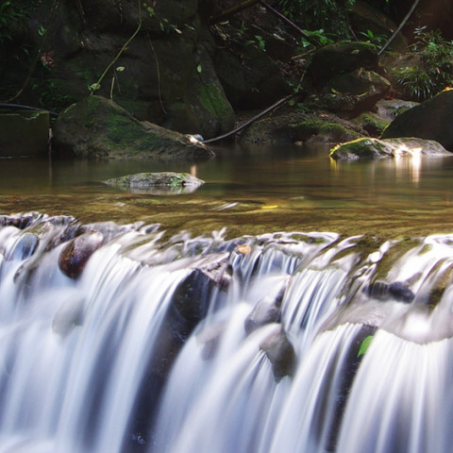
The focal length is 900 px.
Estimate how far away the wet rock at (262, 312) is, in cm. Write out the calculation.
Edge pixels: (286, 285), (247, 334)
Real size: about 21.9 cm
Size in the image = sqrt((286 - 247)^2 + (334 - 285)^2) = 63 px
Depth = focal length * real size / size in the image = 900 * 21.9 / 63 = 312.9 cm
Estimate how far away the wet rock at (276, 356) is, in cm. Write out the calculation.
Edge pixels: (269, 334), (291, 377)
Real size: about 16.3 cm
Size in the image = sqrt((291 - 269)^2 + (377 - 334)^2) = 48 px
Depth = focal length * real size / size in the image = 900 * 16.3 / 48 = 305.6 cm
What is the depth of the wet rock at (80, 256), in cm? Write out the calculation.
Edge pixels: (95, 231), (65, 275)
Real size: about 21.5 cm
Size in the image = sqrt((95 - 65)^2 + (275 - 231)^2) = 53 px
Depth = focal length * real size / size in the image = 900 * 21.5 / 53 = 365.1 cm
